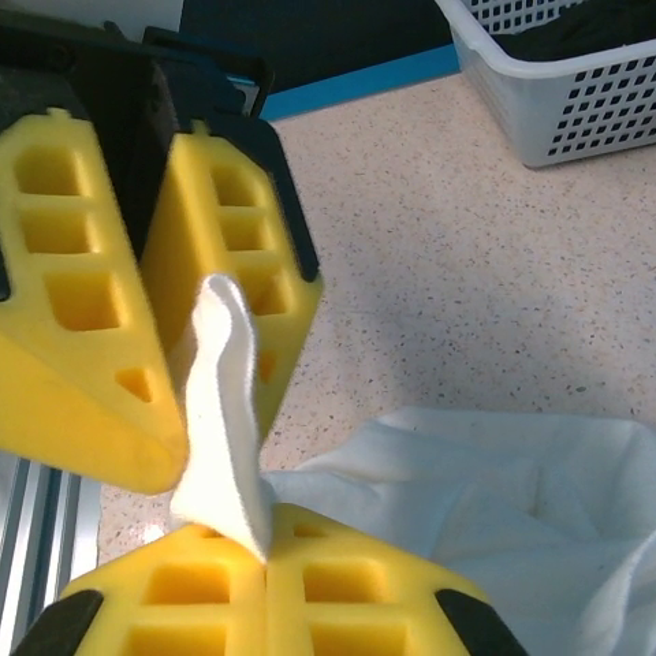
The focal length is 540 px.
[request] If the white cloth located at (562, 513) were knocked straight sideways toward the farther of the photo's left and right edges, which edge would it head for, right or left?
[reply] left
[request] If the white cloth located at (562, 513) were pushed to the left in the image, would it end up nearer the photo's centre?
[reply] yes
